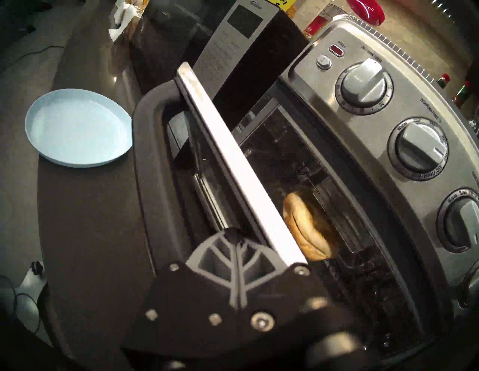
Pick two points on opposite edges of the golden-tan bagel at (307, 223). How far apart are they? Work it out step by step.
Physical size ≈ 10.0 cm
Endpoints: (288, 194), (329, 258)
Apparent size = √((329 - 288)² + (258 - 194)²) = 76 px
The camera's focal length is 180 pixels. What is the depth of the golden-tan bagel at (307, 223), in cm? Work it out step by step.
Distance from the camera = focal length · physical size / apparent size = 180 · 10.0 / 76 = 23.7 cm
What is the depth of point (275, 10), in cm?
17.8
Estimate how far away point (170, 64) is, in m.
0.328
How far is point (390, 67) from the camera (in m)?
0.122
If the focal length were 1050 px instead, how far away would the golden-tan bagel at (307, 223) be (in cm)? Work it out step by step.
Distance from the camera = focal length · physical size / apparent size = 1050 · 10.0 / 76 = 138.2 cm
